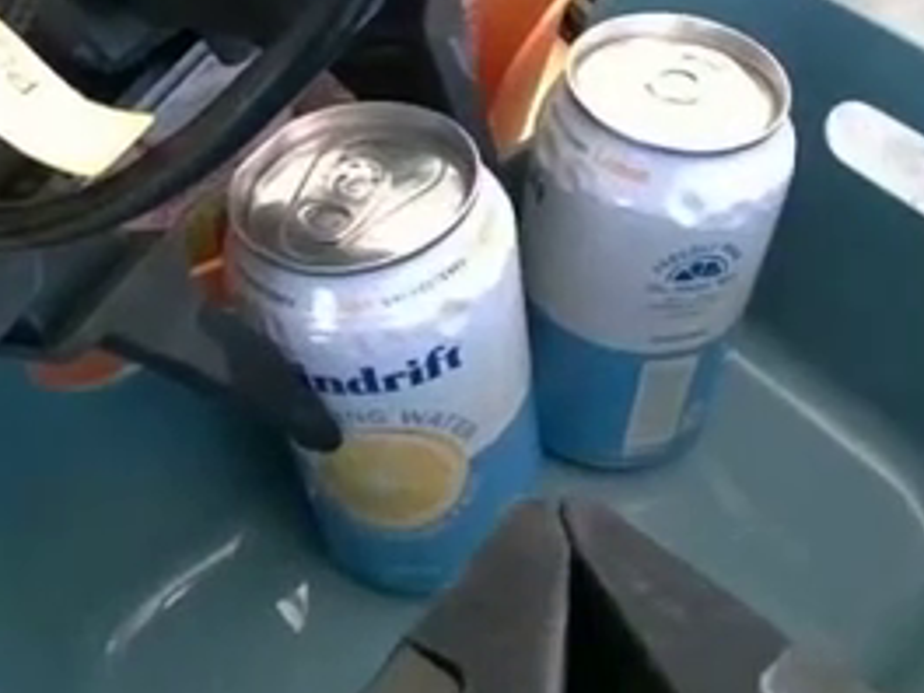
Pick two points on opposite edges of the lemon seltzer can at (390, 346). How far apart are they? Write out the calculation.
Physical size ~ 5.3 cm
Edge pixels: (299, 382), (522, 296)
Size in the image = sqrt((522 - 299)**2 + (382 - 296)**2) = 239 px
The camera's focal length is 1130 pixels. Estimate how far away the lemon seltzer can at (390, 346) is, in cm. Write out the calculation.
Depth = focal length * physical size / size in the image = 1130 * 5.3 / 239 = 25.1 cm
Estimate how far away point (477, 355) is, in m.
0.253
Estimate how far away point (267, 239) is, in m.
0.239
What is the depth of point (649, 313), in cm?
29.3
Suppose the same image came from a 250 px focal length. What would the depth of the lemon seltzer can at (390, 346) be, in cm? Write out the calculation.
Depth = focal length * physical size / size in the image = 250 * 5.3 / 239 = 5.5 cm
